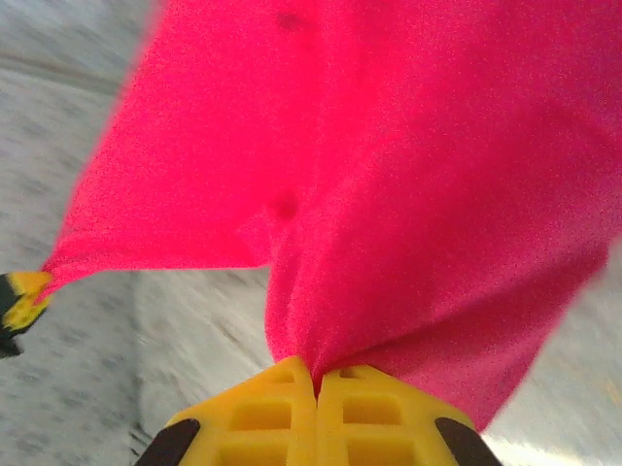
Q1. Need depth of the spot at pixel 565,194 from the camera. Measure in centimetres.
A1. 18.7 centimetres

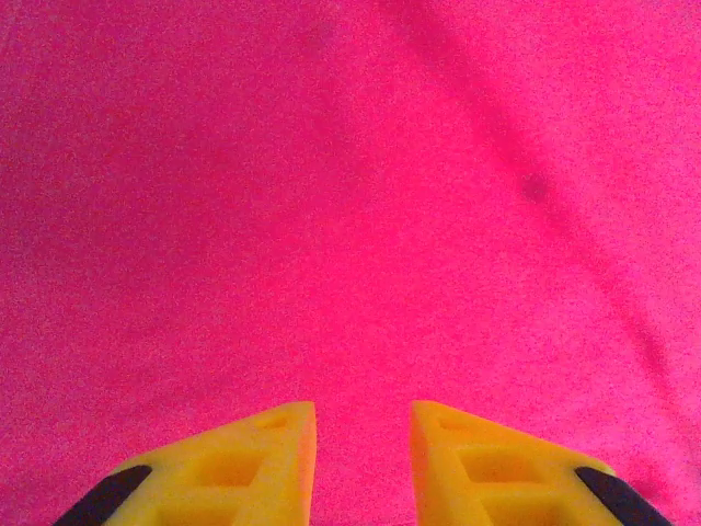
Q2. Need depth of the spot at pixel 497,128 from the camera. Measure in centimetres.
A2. 17.2 centimetres

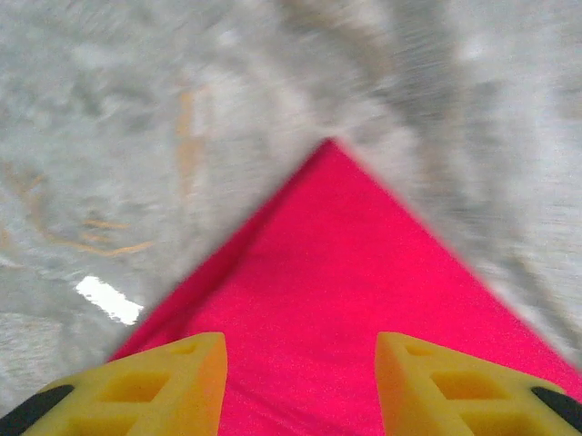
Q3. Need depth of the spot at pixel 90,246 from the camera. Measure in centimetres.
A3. 15.3 centimetres

